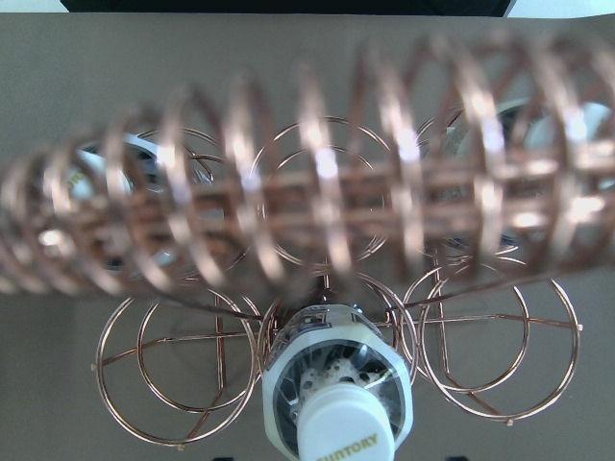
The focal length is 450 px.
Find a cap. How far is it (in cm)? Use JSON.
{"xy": [346, 431], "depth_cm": 13.7}
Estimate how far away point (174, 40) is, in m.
0.378
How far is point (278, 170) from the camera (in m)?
0.367
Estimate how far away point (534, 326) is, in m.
0.358
